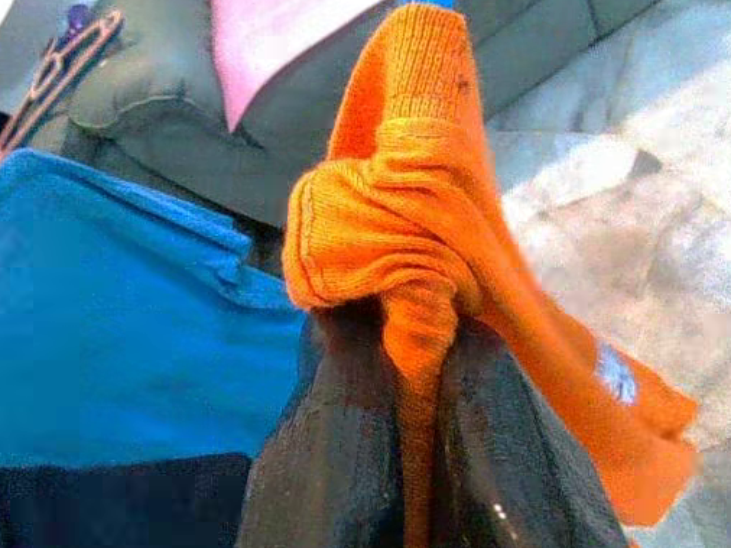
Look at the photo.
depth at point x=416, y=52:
8.7 cm
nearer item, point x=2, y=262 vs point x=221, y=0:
Point x=2, y=262
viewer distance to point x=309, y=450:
6.2 cm
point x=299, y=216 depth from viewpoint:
8.8 cm
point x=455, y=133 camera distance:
8.4 cm
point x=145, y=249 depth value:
69.0 cm
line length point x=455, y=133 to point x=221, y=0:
105.1 cm
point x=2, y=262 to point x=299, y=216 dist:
63.6 cm
